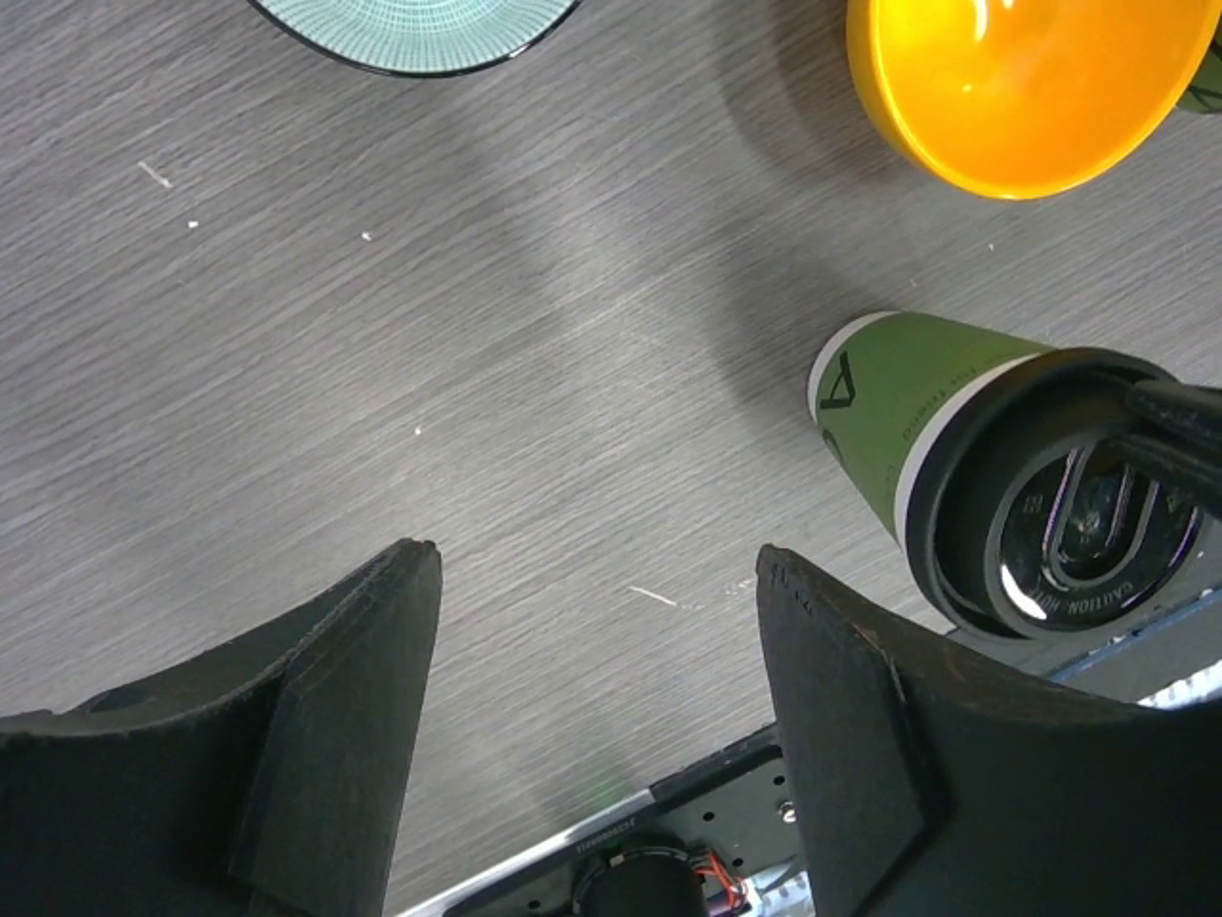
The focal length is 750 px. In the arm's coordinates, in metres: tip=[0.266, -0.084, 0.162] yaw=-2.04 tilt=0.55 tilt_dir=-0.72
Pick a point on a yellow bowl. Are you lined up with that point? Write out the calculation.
Yellow bowl: at (1012, 96)
Going straight down, the gripper lands at: (540, 378)
Offset right in the image ≈ 0.160 m
Offset up in the image ≈ 0.100 m
Image right, in the arm's axes = (cos(yaw), sin(yaw)) = (cos(-2.04), sin(-2.04)) = (-0.452, -0.892)
Image up, in the arm's axes = (-sin(yaw), cos(yaw)) = (0.892, -0.452)
Move = offset right * image right + offset up * image up = 0.160 * (-0.452, -0.892) + 0.100 * (0.892, -0.452) = (0.017, -0.188) m
New position = tip + move = (0.266, -0.084) + (0.017, -0.188) = (0.283, -0.272) m
Distance to move = sqrt(0.017^2 + (-0.188)^2) = 0.189 m
Lined up (within 0.02 m)? 0.189 >= 0.02, so no
